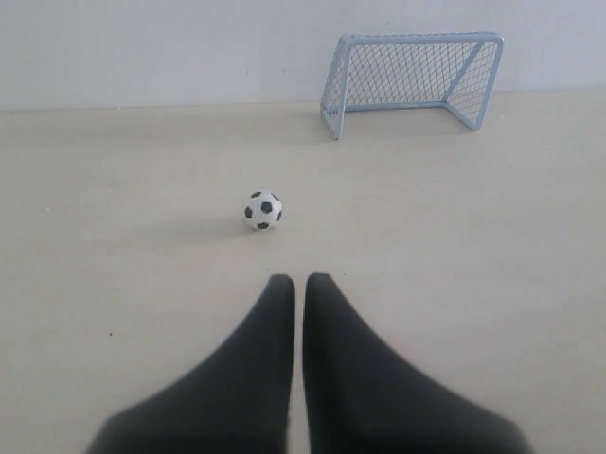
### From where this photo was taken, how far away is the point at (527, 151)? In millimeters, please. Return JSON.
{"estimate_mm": 588}

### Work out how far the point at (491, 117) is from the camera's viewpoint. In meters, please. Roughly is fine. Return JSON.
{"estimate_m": 0.68}

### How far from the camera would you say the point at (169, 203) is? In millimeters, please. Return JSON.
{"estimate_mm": 476}

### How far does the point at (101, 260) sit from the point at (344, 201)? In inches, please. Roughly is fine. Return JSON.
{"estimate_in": 9}

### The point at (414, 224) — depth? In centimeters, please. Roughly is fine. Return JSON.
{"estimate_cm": 45}

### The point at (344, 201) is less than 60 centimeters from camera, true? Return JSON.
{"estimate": true}

